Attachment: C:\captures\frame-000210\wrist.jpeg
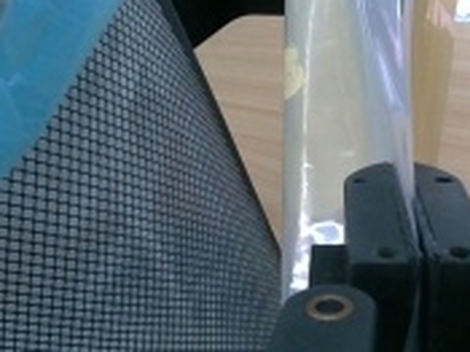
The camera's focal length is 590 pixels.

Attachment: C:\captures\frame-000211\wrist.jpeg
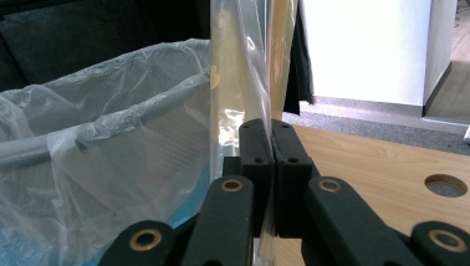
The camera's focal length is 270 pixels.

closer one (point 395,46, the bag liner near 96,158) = bag liner near 96,158
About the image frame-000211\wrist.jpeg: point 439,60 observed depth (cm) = 167.3
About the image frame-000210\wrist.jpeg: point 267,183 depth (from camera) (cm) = 45.5
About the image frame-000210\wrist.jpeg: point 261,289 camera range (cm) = 29.3
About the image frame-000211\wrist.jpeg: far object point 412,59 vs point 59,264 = point 412,59
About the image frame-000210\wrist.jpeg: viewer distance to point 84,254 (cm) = 21.2
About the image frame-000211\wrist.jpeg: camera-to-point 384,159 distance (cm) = 46.3
